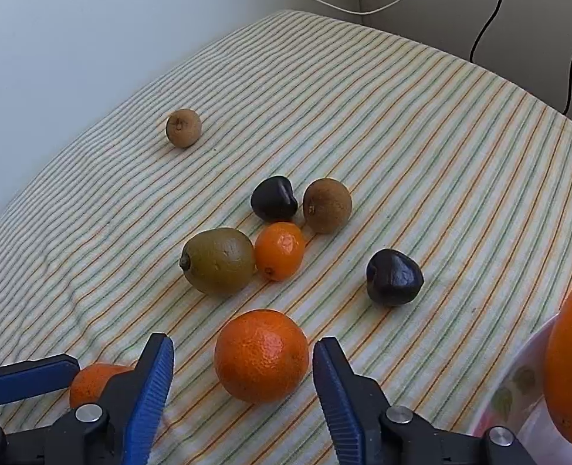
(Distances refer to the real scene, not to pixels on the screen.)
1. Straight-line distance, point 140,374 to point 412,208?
152 millimeters.
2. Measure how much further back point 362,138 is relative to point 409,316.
66 millimeters.
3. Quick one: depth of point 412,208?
184 millimeters.
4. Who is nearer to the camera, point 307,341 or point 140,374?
Point 140,374.
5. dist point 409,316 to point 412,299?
9 millimeters.
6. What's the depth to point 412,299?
150 millimeters.
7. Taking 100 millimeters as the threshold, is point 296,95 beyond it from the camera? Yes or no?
Yes.
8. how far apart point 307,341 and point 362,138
136 millimeters.
